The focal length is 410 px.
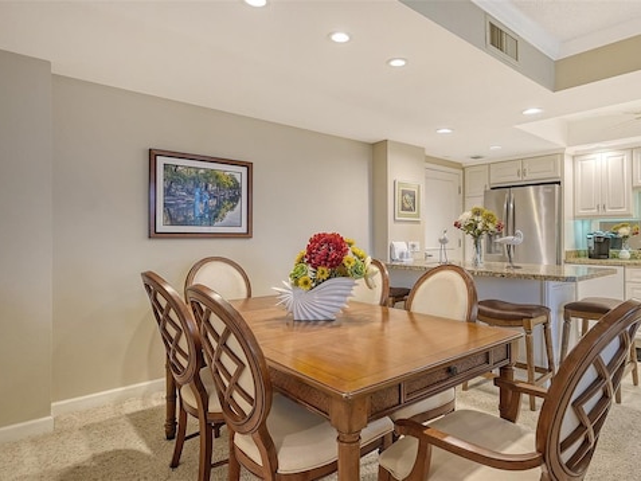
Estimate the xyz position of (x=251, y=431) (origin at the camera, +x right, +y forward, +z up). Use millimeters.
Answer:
(-206, 1292, -591)

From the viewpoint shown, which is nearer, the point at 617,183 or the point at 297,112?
the point at 297,112

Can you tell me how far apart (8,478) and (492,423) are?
88.2 inches

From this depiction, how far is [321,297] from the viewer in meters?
1.89

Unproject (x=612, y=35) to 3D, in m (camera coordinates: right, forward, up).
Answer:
(1.83, 2.40, 1.29)

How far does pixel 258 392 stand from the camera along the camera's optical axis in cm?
123

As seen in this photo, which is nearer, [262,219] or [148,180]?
[148,180]

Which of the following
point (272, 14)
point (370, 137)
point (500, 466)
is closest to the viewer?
point (500, 466)

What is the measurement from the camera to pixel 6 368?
97.0 inches

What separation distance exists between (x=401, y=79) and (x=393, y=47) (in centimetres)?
48

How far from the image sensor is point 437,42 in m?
2.08

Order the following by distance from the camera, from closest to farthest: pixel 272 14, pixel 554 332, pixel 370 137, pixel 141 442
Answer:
pixel 272 14 → pixel 141 442 → pixel 554 332 → pixel 370 137

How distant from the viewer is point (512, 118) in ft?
11.1

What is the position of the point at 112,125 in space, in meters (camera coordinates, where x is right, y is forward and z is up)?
(-1.41, 2.96, 0.79)

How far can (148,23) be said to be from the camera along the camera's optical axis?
6.69 ft

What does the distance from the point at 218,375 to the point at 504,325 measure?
1.98 meters

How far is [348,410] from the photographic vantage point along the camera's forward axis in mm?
1098

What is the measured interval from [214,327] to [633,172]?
4751 millimetres

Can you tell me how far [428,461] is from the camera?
1.12 m

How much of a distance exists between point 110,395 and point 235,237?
142cm

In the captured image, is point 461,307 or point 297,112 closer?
point 461,307

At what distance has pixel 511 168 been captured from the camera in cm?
500

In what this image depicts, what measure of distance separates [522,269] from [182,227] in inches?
101
